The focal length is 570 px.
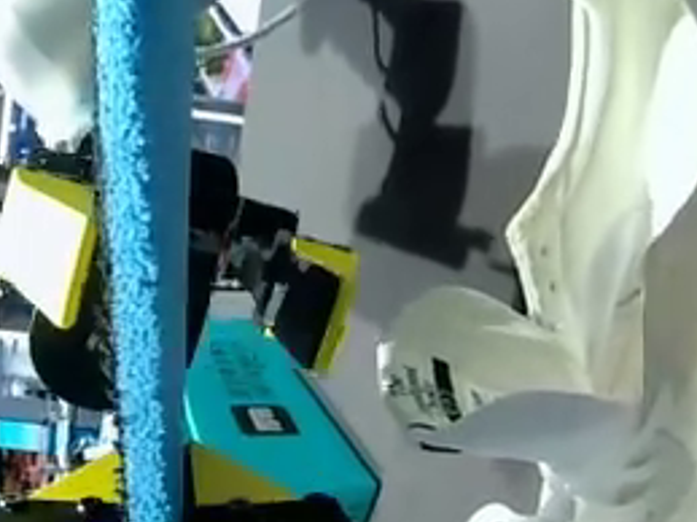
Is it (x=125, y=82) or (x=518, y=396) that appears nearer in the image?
(x=125, y=82)

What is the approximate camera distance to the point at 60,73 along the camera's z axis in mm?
283

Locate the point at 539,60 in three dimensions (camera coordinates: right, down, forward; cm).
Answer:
(12.6, -12.0, 33.0)

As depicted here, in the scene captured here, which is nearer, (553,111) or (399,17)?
(553,111)

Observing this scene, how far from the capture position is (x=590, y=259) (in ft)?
0.699

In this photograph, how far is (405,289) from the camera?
0.458 m

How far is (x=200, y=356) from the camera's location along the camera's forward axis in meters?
0.602

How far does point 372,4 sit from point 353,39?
0.157 feet

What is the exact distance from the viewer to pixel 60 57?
10.97 inches

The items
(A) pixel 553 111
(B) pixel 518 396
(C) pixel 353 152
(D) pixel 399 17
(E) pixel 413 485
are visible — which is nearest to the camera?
(B) pixel 518 396

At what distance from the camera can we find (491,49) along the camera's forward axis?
37.4cm

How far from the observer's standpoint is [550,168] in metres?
0.200

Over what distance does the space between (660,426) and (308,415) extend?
41.7 cm

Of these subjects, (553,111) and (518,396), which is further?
(553,111)

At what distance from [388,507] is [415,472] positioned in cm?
4.6

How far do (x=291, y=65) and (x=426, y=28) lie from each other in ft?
1.088

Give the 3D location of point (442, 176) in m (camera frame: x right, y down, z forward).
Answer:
(0.072, -0.062, 0.423)

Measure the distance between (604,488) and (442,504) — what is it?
0.762 ft

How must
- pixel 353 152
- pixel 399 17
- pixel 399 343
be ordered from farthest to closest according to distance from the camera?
pixel 353 152, pixel 399 17, pixel 399 343

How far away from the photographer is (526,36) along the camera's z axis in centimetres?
34.0

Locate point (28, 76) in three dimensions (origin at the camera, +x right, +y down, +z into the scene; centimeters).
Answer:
(-17.8, -10.7, 27.5)

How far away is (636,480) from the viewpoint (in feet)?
0.523

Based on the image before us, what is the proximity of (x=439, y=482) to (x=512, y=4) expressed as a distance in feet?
1.077
